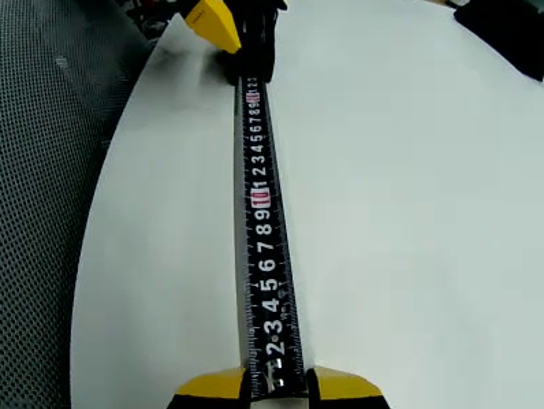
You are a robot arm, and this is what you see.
**Question:** What's the actual width across the black tape measure located at column 276, row 370? Answer in cm.
**Answer:** 2.3 cm.

